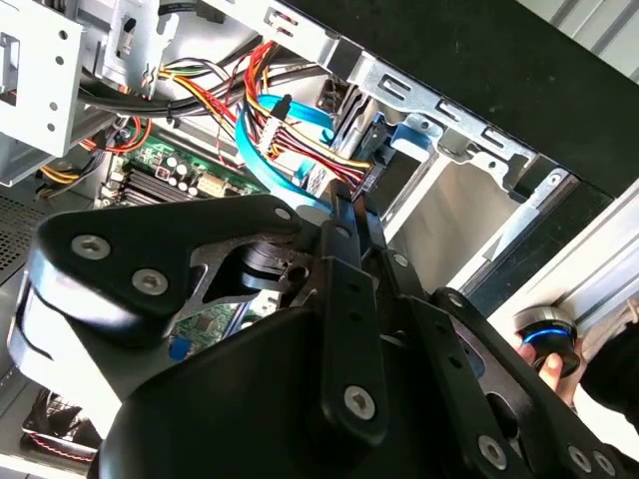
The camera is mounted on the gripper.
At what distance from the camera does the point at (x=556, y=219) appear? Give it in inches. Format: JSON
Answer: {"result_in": 6.6}
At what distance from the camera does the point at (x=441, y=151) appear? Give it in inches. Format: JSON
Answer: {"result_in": 6.9}
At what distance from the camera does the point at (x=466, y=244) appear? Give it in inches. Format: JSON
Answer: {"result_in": 9.7}
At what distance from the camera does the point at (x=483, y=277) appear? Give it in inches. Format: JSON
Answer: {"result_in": 7.5}
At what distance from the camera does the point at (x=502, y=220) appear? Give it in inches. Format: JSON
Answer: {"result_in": 7.3}
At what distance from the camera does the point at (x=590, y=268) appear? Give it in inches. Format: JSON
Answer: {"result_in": 15.5}
